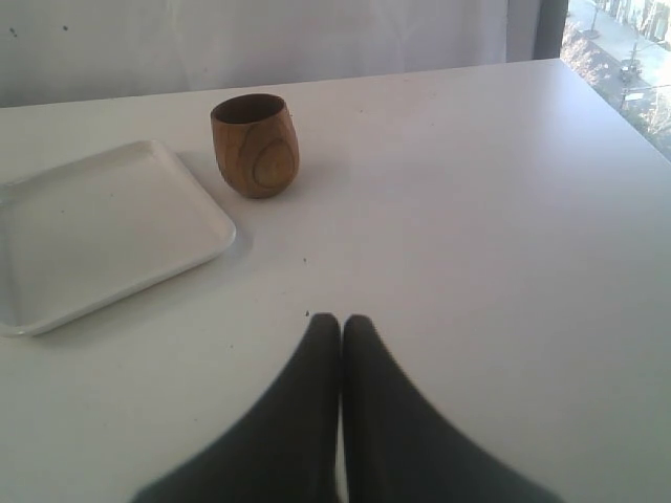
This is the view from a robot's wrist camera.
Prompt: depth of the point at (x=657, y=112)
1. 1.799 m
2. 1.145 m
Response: 1.

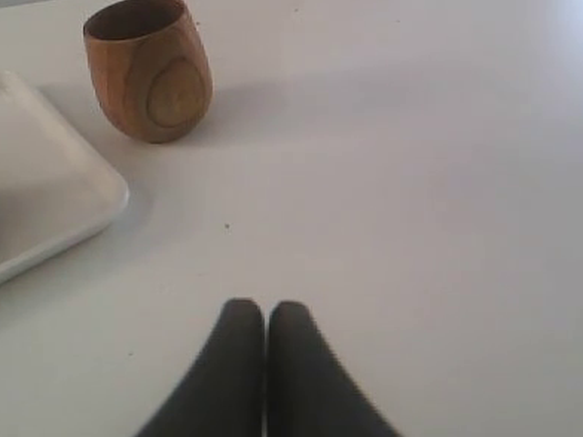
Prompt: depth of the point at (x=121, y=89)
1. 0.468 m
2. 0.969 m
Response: 1.

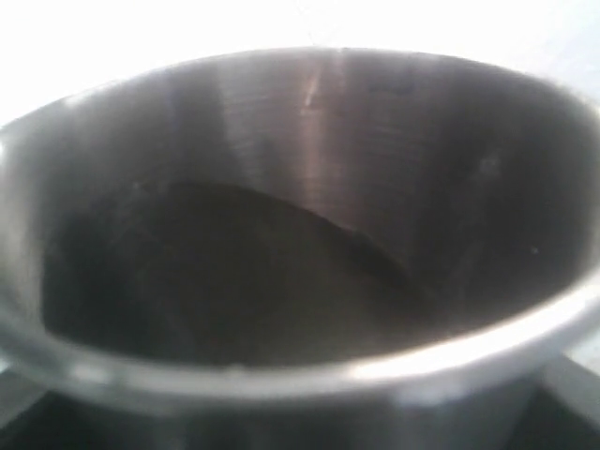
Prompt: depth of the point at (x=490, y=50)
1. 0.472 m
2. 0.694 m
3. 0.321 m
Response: 2.

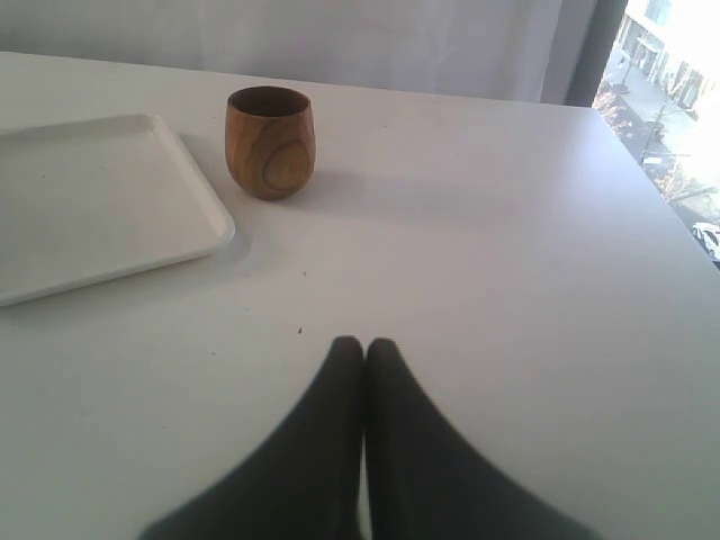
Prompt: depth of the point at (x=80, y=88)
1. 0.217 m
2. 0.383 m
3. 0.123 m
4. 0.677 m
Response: 4.

